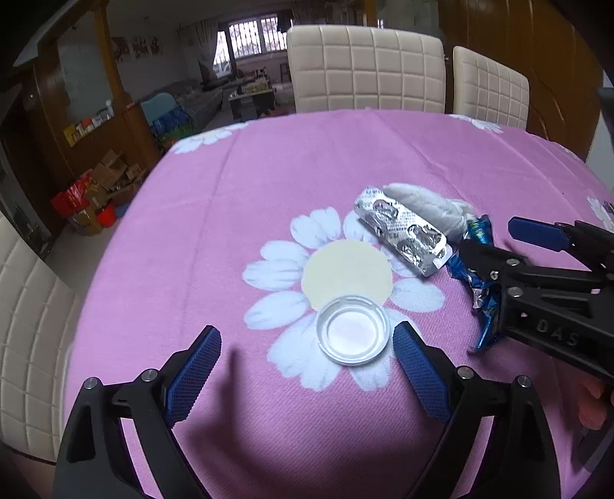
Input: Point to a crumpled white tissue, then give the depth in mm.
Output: (430, 205), 132 mm
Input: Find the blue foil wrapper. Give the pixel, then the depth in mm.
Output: (480, 276), 108 mm
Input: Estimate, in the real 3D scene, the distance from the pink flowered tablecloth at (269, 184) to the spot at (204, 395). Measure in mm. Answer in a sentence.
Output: In the real scene, the pink flowered tablecloth at (269, 184) and the spot at (204, 395) are separated by 192 mm, point to point.
